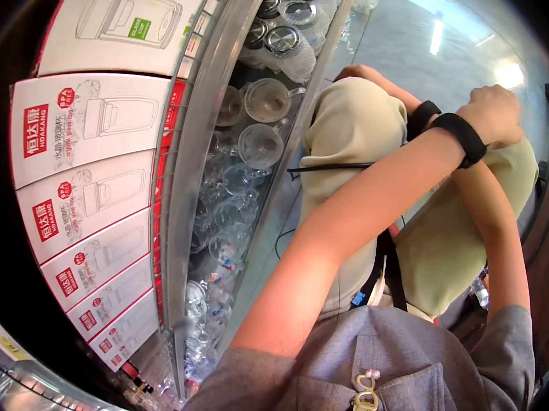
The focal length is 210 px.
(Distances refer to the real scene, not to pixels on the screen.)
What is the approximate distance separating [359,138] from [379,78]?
0.152 m

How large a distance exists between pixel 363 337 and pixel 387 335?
0.032m

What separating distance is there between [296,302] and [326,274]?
0.044m

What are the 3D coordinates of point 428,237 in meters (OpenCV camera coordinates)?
(0.289, 0.054, 0.315)

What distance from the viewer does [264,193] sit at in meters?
0.616

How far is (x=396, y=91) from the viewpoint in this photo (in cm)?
22.7

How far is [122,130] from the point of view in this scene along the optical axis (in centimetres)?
15.6

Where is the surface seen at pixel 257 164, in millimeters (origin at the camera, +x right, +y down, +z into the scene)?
(-46, -109, 557)

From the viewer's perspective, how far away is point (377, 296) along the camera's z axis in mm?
329

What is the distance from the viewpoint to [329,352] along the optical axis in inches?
7.06

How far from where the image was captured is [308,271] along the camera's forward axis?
187 millimetres

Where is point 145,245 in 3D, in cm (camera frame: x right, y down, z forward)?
(-19.2, 5.6, 26.6)

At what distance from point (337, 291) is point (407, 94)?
12.80 inches

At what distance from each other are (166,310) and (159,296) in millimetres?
64

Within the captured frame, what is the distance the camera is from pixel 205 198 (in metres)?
0.607

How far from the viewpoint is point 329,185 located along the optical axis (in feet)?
0.753

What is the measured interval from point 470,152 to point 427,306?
0.309 meters

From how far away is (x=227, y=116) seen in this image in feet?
1.907
